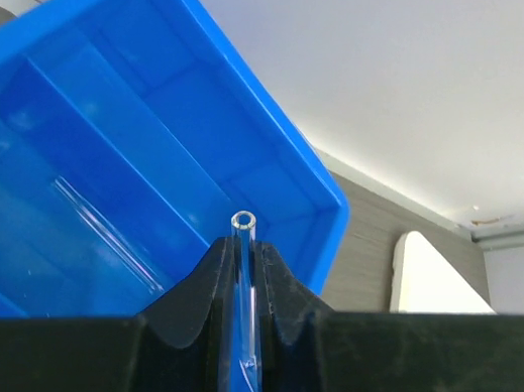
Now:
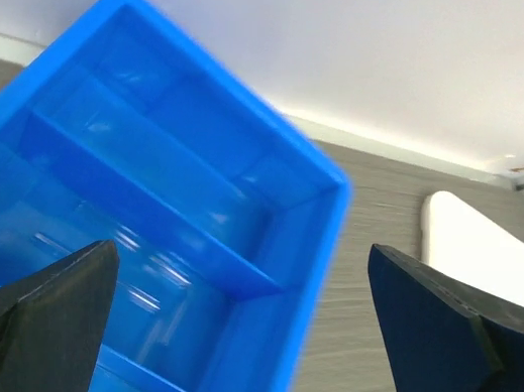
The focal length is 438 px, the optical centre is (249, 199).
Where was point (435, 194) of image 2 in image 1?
[410, 234]
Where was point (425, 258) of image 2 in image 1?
[396, 297]
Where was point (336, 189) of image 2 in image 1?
[335, 211]
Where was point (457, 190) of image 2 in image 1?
[427, 233]
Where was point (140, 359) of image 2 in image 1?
hidden
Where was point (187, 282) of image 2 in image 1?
[159, 287]
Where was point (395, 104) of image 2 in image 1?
[387, 137]
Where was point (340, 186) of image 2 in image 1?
[340, 208]
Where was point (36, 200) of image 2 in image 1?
[6, 167]
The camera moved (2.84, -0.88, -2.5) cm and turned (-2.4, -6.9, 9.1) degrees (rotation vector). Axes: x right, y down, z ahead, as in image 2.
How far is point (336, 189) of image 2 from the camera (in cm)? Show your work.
Same point in image 1: (335, 211)
Lens distortion: small
Corrected for the turn = (335, 211) rotated by (2.4, 6.9, -9.1) degrees = (391, 174)
Disparity in x = 391 − 336 = 55 px
Pixels from centre = 391 − 249 = 142 px
Depth = (focal length × move right − pixels from centre × move ahead) / disparity = (438 × 2.84 − 142 × (-2.5)) / 55 = (1243.92 − (-355)) / 55 = 1598.92 / 55 = 29.1 cm
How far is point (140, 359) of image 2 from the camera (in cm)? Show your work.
Same point in image 1: hidden, so can't triangulate
Depth ≈ 27.0 cm
